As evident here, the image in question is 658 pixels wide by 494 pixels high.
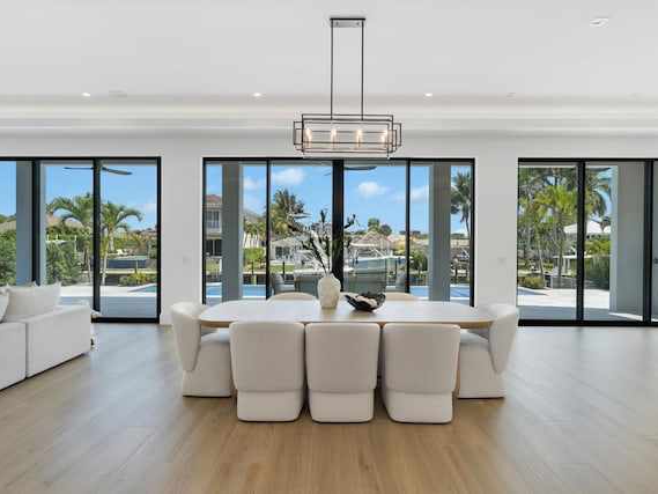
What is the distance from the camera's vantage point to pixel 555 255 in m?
6.35

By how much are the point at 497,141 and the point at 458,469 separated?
16.7 ft

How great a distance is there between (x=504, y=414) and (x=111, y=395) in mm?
2991

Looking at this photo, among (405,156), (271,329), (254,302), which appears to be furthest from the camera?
(405,156)

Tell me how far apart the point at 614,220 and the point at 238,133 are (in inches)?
223

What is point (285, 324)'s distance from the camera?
9.01 feet

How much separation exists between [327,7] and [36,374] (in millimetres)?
4027

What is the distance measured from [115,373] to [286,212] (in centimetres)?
329

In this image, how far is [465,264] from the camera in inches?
256

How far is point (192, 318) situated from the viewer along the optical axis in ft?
10.5

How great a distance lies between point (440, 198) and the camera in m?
6.46

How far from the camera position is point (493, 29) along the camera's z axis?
3557 millimetres

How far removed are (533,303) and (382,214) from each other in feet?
8.67

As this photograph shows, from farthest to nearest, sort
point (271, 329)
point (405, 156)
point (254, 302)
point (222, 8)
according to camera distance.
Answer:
1. point (405, 156)
2. point (254, 302)
3. point (222, 8)
4. point (271, 329)

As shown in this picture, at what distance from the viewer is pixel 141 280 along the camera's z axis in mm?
6480

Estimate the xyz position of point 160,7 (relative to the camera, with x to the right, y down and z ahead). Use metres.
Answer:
(-1.28, -1.81, 3.25)

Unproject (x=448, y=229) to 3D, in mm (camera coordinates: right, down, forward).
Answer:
(1825, -266, 6563)

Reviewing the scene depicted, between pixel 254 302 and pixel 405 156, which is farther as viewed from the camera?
pixel 405 156

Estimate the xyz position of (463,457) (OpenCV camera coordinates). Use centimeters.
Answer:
(76, 119, 242)

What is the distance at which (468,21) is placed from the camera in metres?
3.43

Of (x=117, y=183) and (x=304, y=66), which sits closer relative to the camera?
(x=304, y=66)

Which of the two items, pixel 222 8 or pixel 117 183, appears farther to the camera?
pixel 117 183

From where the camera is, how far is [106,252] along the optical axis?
6.48 metres
